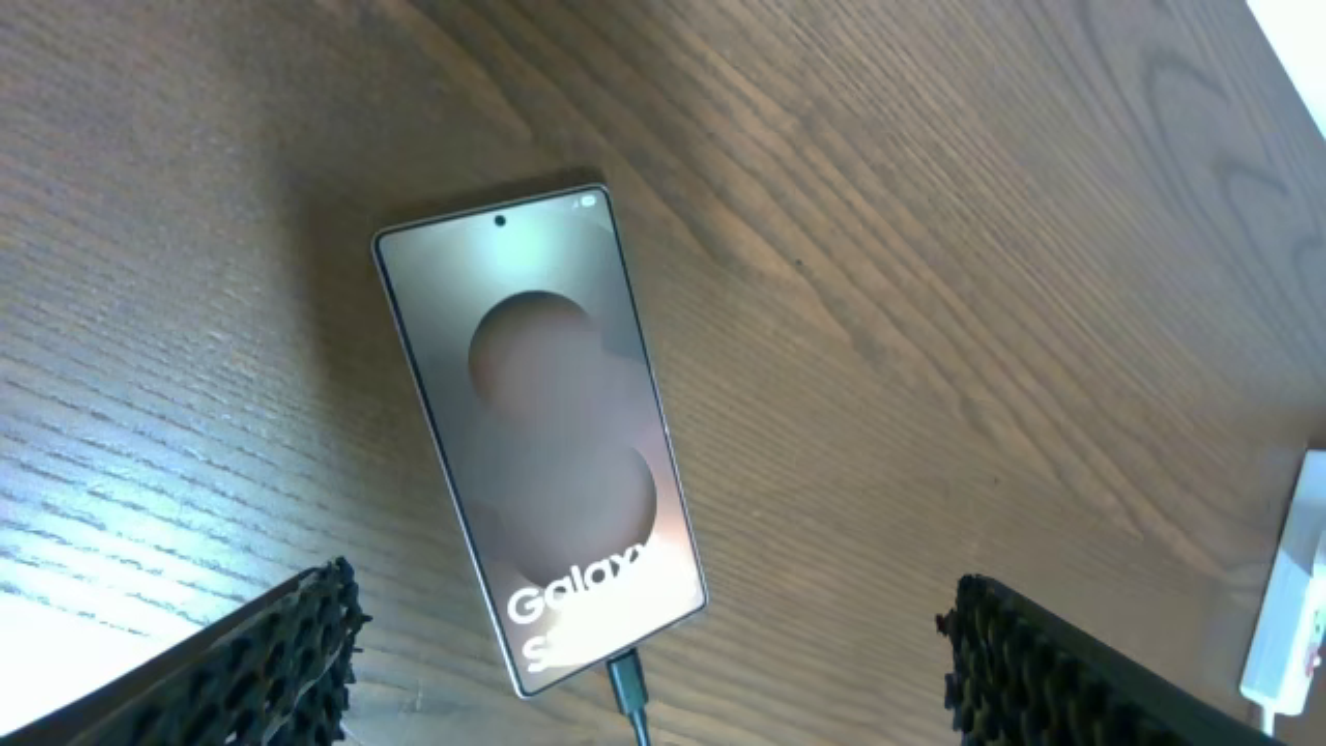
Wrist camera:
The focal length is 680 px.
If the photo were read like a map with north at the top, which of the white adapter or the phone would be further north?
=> the phone
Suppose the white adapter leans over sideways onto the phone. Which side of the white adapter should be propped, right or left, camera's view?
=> left
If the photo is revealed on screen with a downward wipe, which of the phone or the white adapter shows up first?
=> the phone
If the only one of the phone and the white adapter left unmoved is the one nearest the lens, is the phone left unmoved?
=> yes
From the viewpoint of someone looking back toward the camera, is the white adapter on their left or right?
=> left
